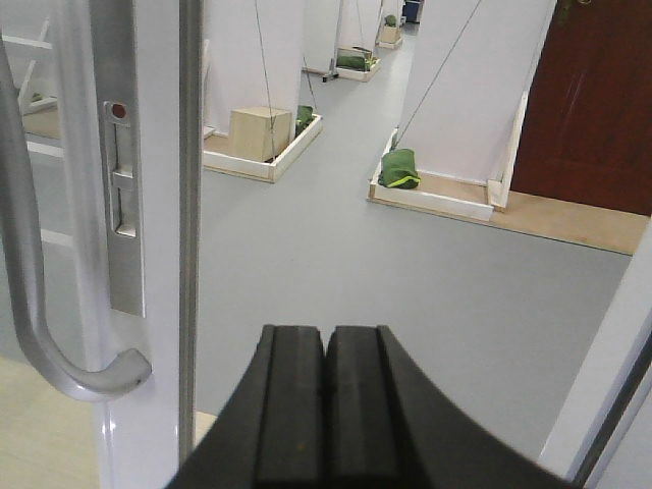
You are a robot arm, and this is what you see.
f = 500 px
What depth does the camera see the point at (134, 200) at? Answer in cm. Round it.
I'd estimate 32 centimeters.
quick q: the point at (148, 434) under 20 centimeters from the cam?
No.
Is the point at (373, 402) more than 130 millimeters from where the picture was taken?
No.
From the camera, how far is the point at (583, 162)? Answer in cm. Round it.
Looks like 288 centimeters.
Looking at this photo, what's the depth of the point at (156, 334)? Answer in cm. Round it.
37 centimeters, roughly.
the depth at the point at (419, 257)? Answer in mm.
It's about 2166 millimeters away.
